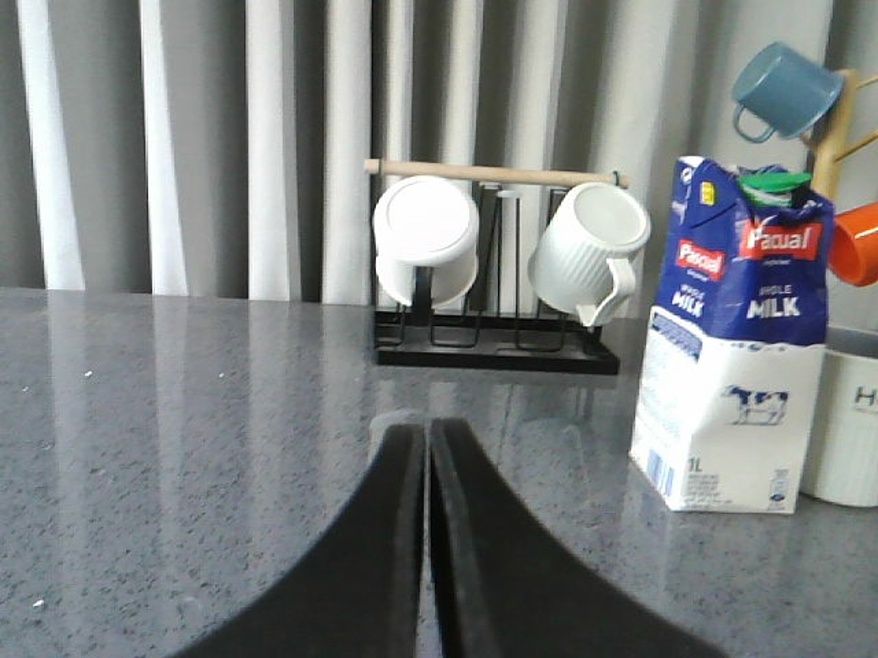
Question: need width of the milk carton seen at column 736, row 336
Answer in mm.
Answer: Just about 99 mm.

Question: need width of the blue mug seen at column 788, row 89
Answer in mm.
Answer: Just about 84 mm.

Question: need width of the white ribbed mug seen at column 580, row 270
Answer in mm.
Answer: Just about 85 mm.

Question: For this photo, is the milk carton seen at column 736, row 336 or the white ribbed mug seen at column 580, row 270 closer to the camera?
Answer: The milk carton is the nearer one.

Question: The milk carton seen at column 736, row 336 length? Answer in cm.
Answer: I'd put the milk carton seen at column 736, row 336 at 17.6 cm.

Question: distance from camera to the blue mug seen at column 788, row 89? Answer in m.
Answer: It's roughly 0.630 m from the lens.

